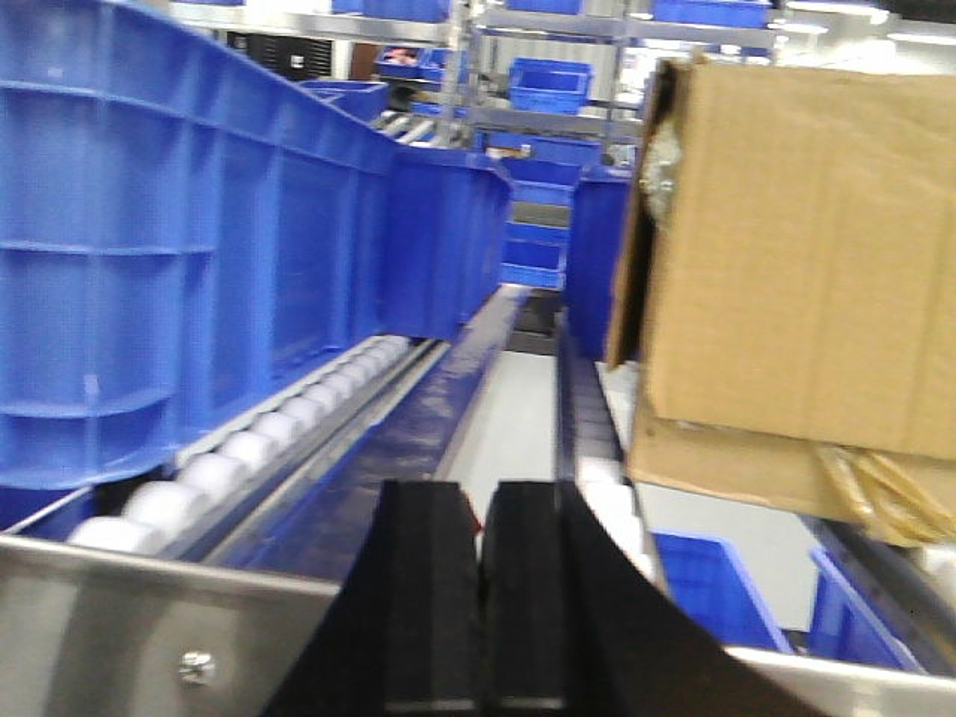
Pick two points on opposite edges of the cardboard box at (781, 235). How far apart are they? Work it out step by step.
Real span ≈ 19.4 cm
Endpoints: (781, 67), (781, 507)
Span in the image = 507 - 67 = 440 px
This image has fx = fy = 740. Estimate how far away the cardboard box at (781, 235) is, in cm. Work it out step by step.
Depth = focal length × real span / span in the image = 740 × 19.4 / 440 = 32.6 cm
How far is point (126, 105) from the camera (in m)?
0.25
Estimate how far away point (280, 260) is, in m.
0.41
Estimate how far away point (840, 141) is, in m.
0.31
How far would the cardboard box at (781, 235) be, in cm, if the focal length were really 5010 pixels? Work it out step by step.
Depth = focal length × real span / span in the image = 5010 × 19.4 / 440 = 220.9 cm
